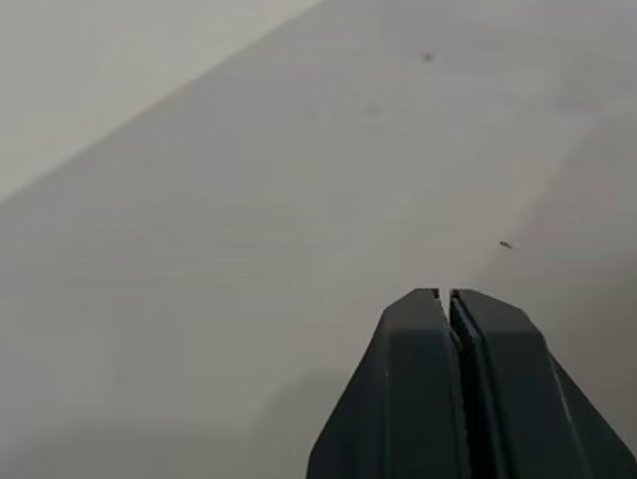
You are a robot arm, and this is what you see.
Pixel [155, 142] sits 226 millimetres from the camera.
Measured from the camera, the farther of pixel [401, 2] and pixel [482, 319] is pixel [401, 2].
From the camera's viewpoint, the farther of pixel [319, 24] and pixel [492, 398] is pixel [319, 24].
The scene depth at pixel [388, 2] is 334 millimetres.
The camera is separated from pixel [565, 130] by 225 millimetres.
